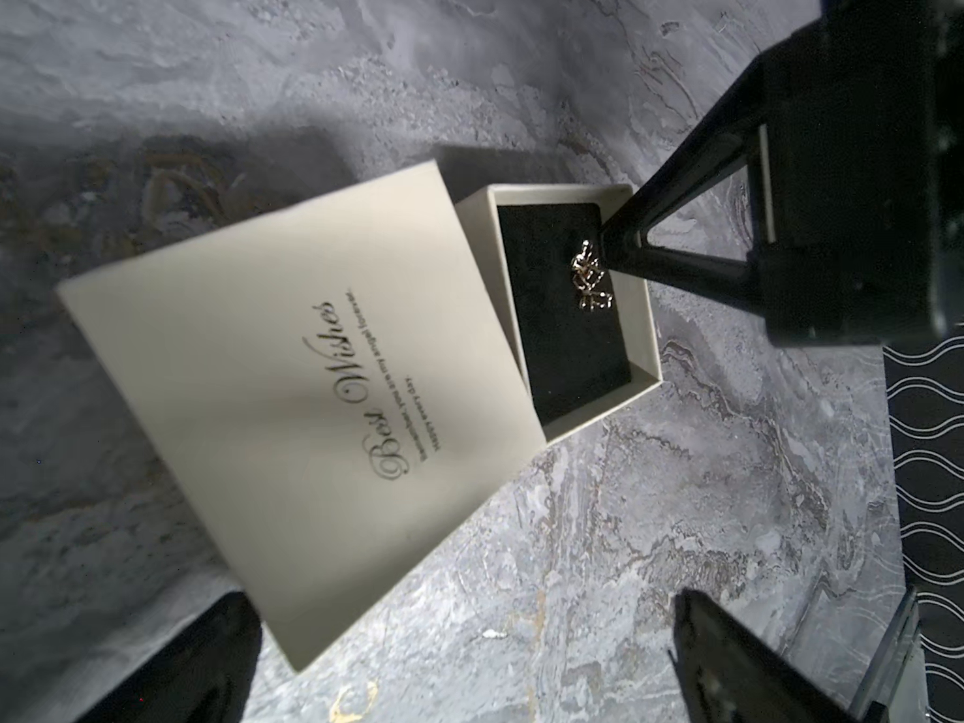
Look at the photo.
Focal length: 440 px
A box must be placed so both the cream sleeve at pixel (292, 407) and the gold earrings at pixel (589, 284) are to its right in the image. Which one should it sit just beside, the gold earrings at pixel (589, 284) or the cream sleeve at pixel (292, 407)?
The cream sleeve.

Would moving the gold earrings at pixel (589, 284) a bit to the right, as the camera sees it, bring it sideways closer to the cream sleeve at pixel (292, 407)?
No.

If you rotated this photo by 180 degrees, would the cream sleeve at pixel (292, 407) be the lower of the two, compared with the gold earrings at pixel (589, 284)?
No.

